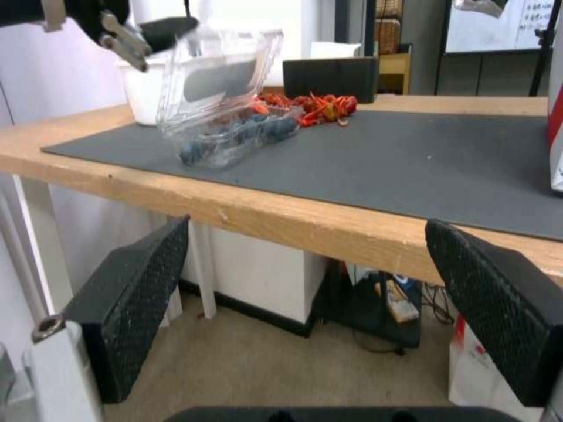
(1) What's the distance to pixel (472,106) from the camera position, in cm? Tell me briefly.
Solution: I'd estimate 58.5 centimetres.
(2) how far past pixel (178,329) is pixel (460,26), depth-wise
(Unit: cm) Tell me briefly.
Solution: Approximately 70.9 centimetres.
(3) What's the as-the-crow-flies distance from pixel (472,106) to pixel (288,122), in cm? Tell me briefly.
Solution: Just about 42.2 centimetres.
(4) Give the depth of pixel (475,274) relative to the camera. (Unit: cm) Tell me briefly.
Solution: The camera is 8.9 centimetres from pixel (475,274).
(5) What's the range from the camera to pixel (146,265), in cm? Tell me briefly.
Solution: Roughly 8.4 centimetres from the viewpoint.
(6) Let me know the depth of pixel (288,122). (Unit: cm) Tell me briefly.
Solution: The depth is 42.8 centimetres.
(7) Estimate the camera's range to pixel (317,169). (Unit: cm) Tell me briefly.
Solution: Maybe 31.9 centimetres.
